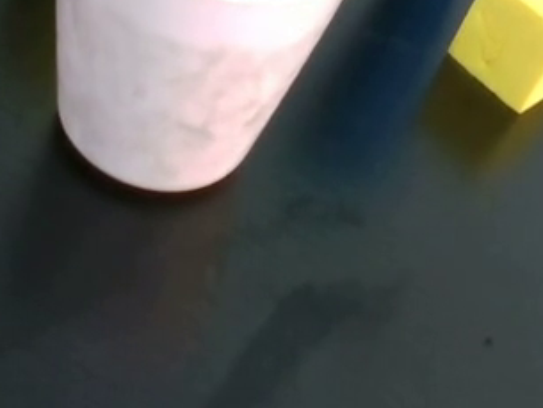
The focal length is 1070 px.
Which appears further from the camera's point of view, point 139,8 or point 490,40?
point 490,40

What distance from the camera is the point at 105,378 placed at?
26.8 cm

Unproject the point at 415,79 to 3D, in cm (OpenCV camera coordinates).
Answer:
(5.0, -4.3, 37.1)

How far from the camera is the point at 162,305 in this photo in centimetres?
28.6

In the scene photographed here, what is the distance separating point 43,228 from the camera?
29.0cm

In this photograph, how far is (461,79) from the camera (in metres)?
0.379

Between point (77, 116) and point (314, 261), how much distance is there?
3.10 inches

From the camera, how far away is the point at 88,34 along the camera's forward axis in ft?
0.860

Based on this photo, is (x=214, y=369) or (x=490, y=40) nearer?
(x=214, y=369)

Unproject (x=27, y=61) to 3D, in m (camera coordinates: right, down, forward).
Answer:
(-0.074, -0.043, 0.326)

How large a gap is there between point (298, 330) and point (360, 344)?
18mm

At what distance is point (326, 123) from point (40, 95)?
9.1cm

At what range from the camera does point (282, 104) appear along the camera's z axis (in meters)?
0.346

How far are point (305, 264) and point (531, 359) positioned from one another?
69 mm

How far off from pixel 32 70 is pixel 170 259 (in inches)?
3.01

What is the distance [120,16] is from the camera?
249mm

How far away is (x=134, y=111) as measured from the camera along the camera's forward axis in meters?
0.276

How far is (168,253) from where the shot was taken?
0.296m

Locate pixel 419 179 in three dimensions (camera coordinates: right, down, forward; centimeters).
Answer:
(4.7, -0.8, 34.2)

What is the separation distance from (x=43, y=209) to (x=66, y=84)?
0.035m

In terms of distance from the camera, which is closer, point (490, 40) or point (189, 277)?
point (189, 277)
